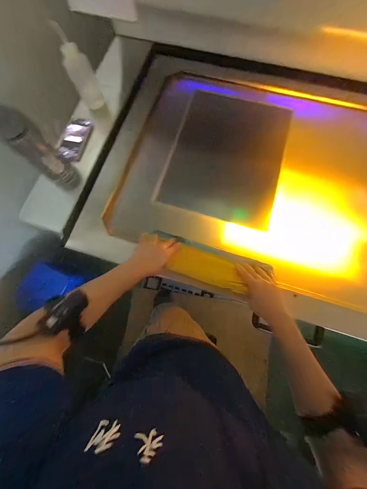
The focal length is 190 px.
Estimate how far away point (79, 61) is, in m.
0.606
